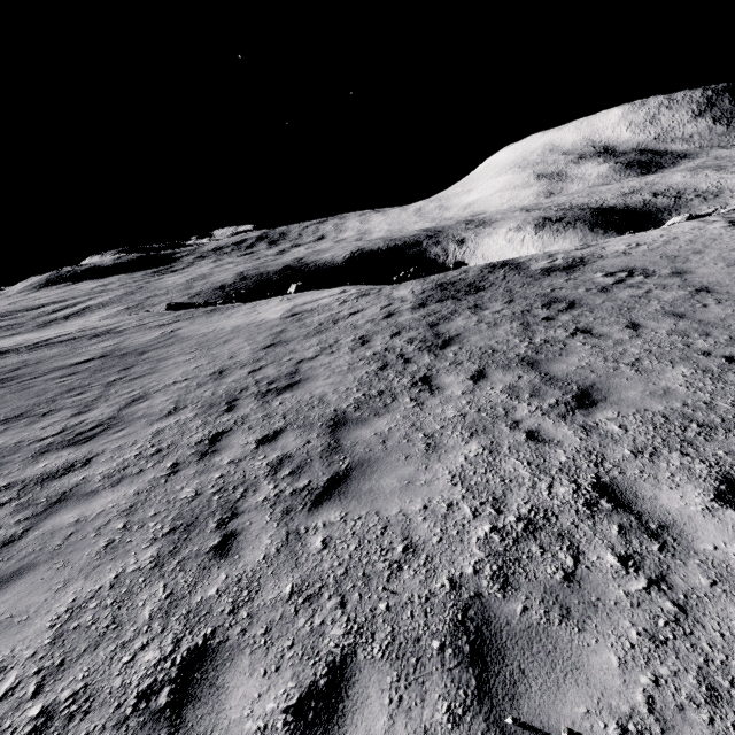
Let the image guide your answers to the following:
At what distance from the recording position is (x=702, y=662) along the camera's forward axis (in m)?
2.35

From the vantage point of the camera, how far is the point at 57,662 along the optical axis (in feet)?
9.71

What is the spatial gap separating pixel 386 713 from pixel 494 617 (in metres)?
1.02

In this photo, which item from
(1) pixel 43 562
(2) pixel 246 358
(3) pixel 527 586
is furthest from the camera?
(2) pixel 246 358

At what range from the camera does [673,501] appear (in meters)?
3.60

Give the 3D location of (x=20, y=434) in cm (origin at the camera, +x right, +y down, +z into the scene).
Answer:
(-750, 145, 793)

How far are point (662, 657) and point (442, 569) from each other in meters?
1.54

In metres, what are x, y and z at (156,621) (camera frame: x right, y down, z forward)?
(-1.83, 2.21, 3.19)

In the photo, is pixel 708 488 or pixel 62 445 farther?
pixel 62 445

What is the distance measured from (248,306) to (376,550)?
2016cm

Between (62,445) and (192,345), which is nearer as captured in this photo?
(62,445)

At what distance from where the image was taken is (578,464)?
437 centimetres

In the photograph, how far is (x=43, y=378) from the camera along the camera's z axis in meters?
12.4

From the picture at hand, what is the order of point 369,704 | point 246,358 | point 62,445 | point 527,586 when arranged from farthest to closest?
1. point 246,358
2. point 62,445
3. point 527,586
4. point 369,704

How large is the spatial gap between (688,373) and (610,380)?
1.15m

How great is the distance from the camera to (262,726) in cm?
236

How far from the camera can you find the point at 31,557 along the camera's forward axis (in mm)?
4191

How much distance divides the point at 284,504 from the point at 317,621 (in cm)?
167

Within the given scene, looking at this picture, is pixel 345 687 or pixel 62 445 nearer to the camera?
pixel 345 687

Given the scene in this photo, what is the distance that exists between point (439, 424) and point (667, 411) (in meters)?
3.12

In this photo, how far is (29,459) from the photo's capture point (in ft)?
22.2

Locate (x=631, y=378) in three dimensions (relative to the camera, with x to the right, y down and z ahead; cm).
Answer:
(446, 18, 622)

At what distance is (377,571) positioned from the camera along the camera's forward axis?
338cm
